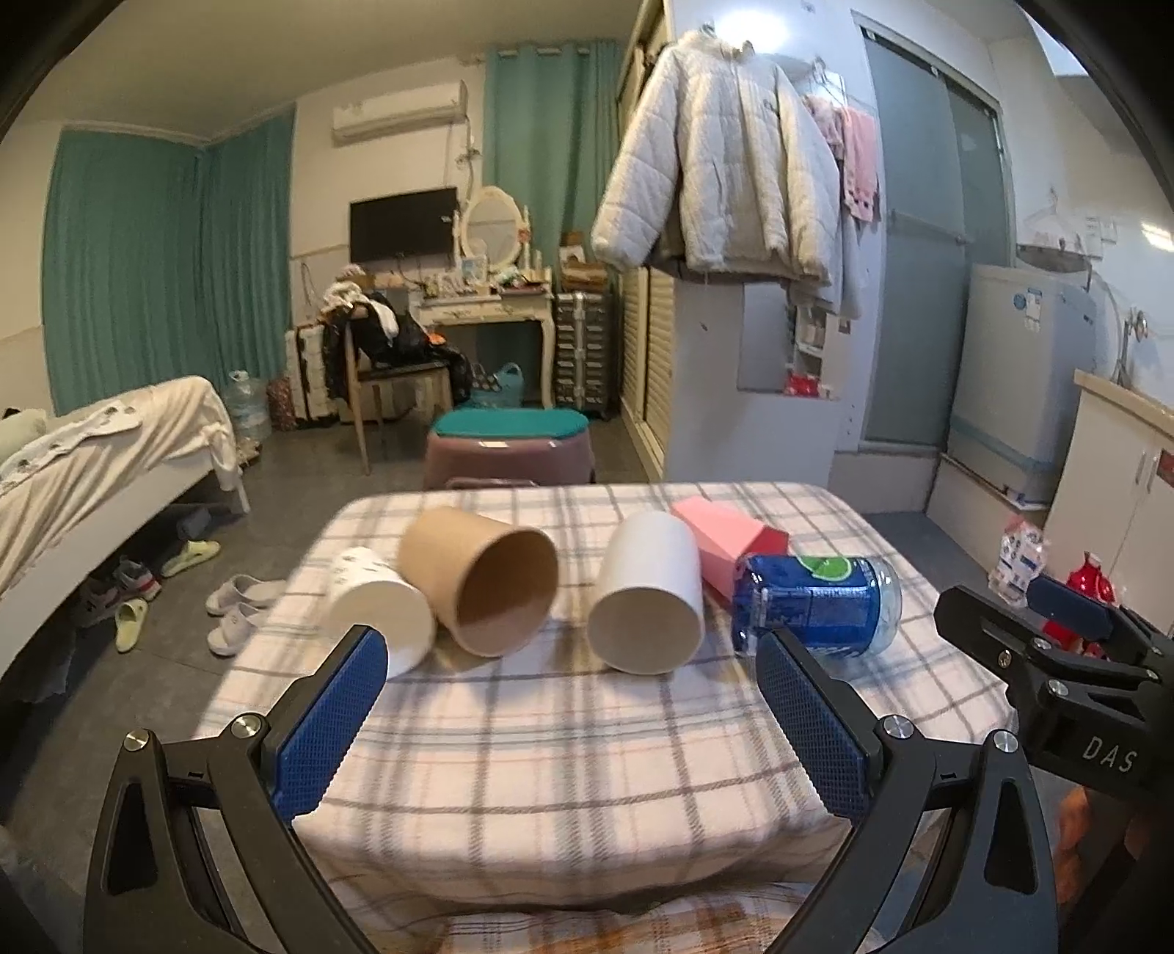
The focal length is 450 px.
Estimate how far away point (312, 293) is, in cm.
250.6
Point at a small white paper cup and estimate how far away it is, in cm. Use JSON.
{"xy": [646, 617], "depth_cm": 25.0}
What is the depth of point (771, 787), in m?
0.185
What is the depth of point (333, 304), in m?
1.578
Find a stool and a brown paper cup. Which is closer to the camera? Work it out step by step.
Stool: at (475, 445), depth ≈ 81.7 cm
Brown paper cup: at (486, 577), depth ≈ 33.3 cm
Comparison: 33.3 < 81.7
Closer: brown paper cup
